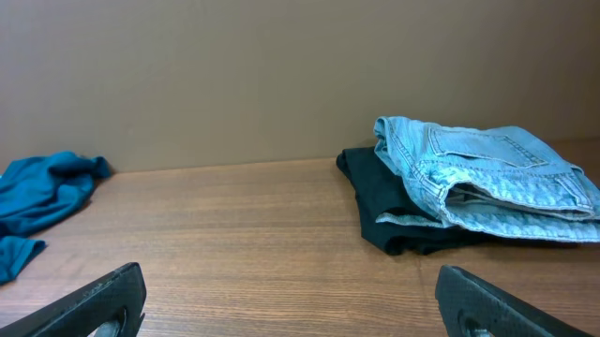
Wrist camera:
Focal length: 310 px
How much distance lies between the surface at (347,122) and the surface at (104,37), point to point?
48.5 cm
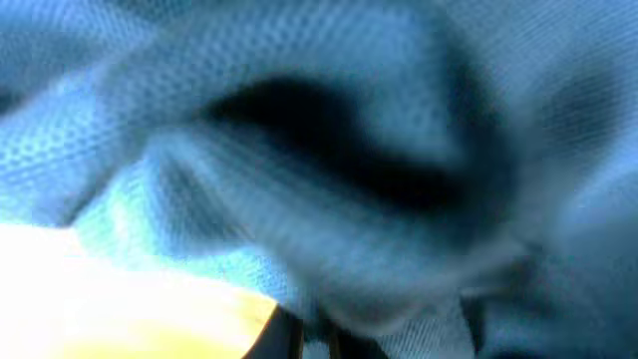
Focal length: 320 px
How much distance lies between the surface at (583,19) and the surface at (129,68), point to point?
8.7 cm
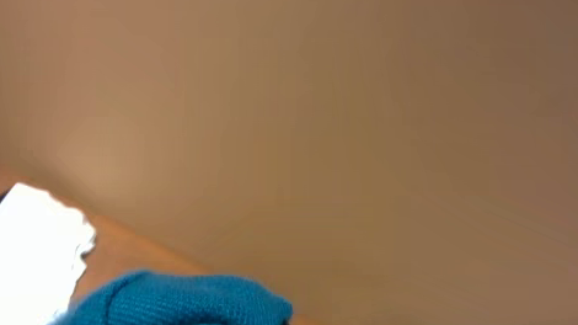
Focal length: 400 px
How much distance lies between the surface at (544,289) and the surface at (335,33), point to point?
55.2 cm
